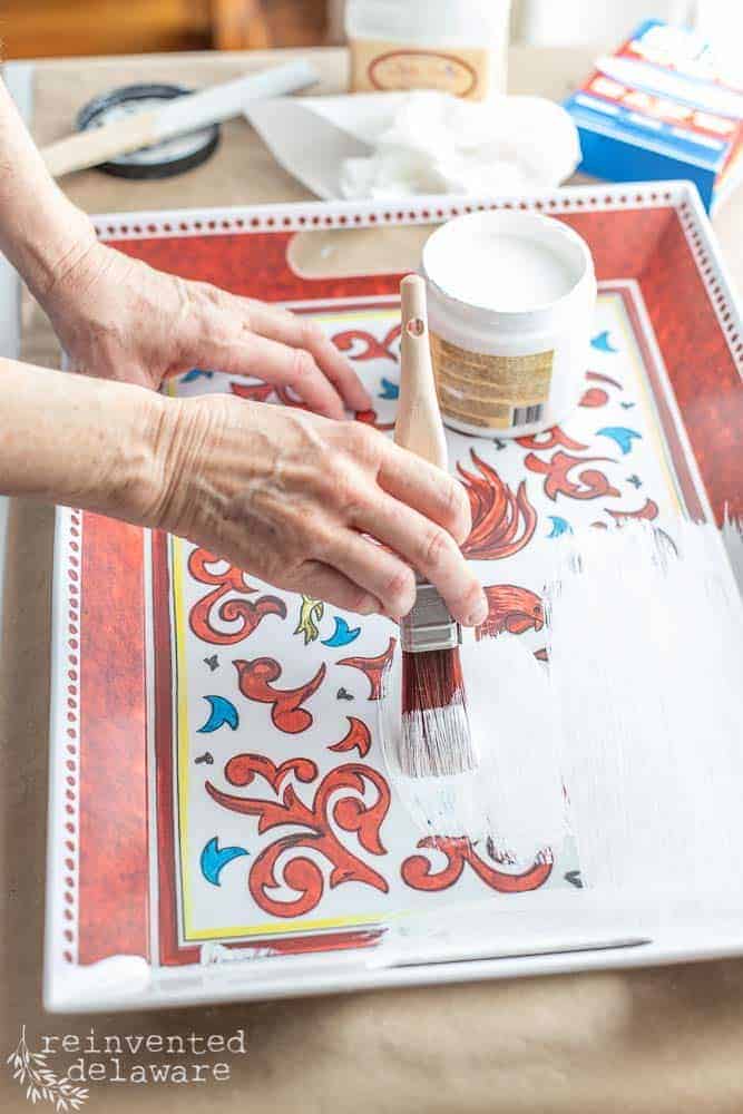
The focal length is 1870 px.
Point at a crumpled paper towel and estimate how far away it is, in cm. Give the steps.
Pixel: (419, 144)
Edges: (252, 124), (579, 147)
Span in the image = √((579 - 252)² + (147 - 124)²) = 328 px
Actual span ≈ 17.0 cm
Depth = focal length · actual span / span in the image = 1870 · 17.0 / 328 = 96.9 cm
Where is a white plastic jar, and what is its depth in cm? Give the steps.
Pixel: (508, 321)
Edges: (508, 209), (508, 435)
Span in the image = 435 - 209 = 226 px
Actual span ≈ 10.0 cm
Depth = focal length · actual span / span in the image = 1870 · 10.0 / 226 = 82.7 cm
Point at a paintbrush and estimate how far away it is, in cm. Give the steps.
Pixel: (430, 614)
Edges: (412, 275), (439, 774)
Span in the image = √((439 - 412)² + (774 - 275)²) = 500 px
Actual span ≈ 19.6 cm
Depth = focal length · actual span / span in the image = 1870 · 19.6 / 500 = 73.3 cm
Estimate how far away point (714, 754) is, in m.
0.734
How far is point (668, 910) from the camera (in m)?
0.690
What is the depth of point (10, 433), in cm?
67.4
